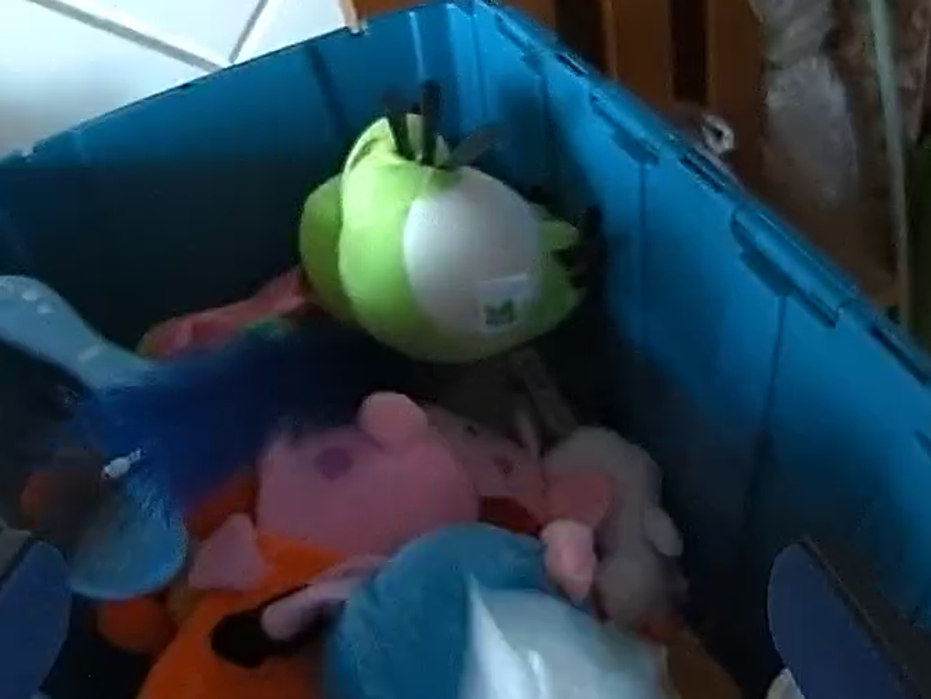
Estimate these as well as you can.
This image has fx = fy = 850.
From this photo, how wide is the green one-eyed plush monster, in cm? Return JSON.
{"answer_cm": 12.6}
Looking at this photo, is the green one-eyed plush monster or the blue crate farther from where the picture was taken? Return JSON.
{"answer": "green one-eyed plush monster"}
